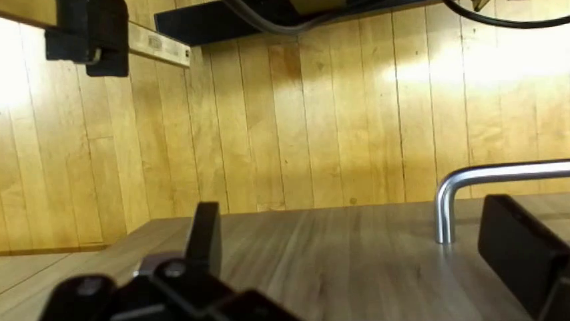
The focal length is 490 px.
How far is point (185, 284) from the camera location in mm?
105

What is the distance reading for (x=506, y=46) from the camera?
2.889ft

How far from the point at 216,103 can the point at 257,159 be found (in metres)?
0.139

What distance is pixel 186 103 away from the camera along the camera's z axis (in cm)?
97.3

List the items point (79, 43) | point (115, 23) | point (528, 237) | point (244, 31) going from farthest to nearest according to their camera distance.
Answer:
point (244, 31) → point (115, 23) → point (79, 43) → point (528, 237)

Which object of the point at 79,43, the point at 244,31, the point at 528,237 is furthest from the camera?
the point at 244,31

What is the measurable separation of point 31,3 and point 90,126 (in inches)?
34.35

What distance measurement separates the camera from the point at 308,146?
0.949 meters

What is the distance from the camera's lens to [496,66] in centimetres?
88.7

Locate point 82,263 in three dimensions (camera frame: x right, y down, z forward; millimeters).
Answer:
(-368, 187, 865)

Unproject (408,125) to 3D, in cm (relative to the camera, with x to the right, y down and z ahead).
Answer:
(22.8, -6.5, 91.9)

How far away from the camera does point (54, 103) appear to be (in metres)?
1.014

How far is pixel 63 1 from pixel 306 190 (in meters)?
0.771

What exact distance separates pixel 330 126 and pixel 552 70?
1.299 ft

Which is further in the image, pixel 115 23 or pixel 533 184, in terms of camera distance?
pixel 533 184

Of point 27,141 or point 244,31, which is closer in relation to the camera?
point 244,31

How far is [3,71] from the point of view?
1.022 meters

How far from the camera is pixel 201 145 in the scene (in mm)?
978

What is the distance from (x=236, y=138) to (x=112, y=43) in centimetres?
72.5

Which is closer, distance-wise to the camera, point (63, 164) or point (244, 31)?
point (244, 31)

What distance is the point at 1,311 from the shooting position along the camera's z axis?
0.670 metres

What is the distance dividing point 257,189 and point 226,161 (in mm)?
84

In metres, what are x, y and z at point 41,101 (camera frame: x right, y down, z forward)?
(-0.522, -0.125, 1.018)
